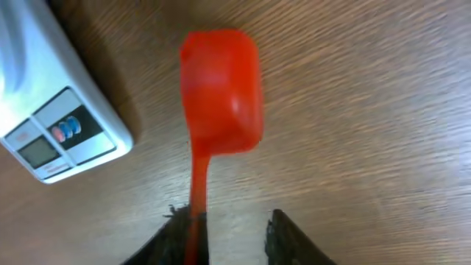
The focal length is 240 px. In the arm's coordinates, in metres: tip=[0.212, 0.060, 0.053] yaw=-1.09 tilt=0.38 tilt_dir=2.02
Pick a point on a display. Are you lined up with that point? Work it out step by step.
Display: at (38, 153)
Going straight down, the gripper lands at: (272, 148)
Error right in the image ≈ -0.224 m
Error up in the image ≈ -0.042 m
Image right, in the arm's axes = (cos(yaw), sin(yaw)) = (cos(-1.09), sin(-1.09)) = (0.462, -0.887)
Image up, in the arm's axes = (-sin(yaw), cos(yaw)) = (0.887, 0.462)
Move = error right · image right + error up · image up = -0.224 · (0.462, -0.887) + (-0.042) · (0.887, 0.462) = (-0.141, 0.179) m
Target = tip + move = (0.212, 0.060) + (-0.141, 0.179) = (0.071, 0.239) m
Length of the move = √((-0.141)² + 0.179²) = 0.228 m
Lined up (within 0.02 m)? 0.228 ≥ 0.02, so no
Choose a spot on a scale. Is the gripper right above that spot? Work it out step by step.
Scale: at (64, 132)
Going straight down, the gripper lands at: (272, 148)
Error right in the image ≈ -0.172 m
Error up in the image ≈ -0.010 m (measured parallel to the ground, though from here the point appears above the landing spot)
Image right, in the arm's axes = (cos(yaw), sin(yaw)) = (cos(-1.09), sin(-1.09)) = (0.462, -0.887)
Image up, in the arm's axes = (-sin(yaw), cos(yaw)) = (0.887, 0.462)
Move = error right · image right + error up · image up = -0.172 · (0.462, -0.887) + (-0.010) · (0.887, 0.462) = (-0.088, 0.148) m
Target = tip + move = (0.212, 0.060) + (-0.088, 0.148) = (0.124, 0.208) m
Length of the move = √((-0.088)² + 0.148²) = 0.172 m
Lined up (within 0.02 m)? 0.172 ≥ 0.02, so no
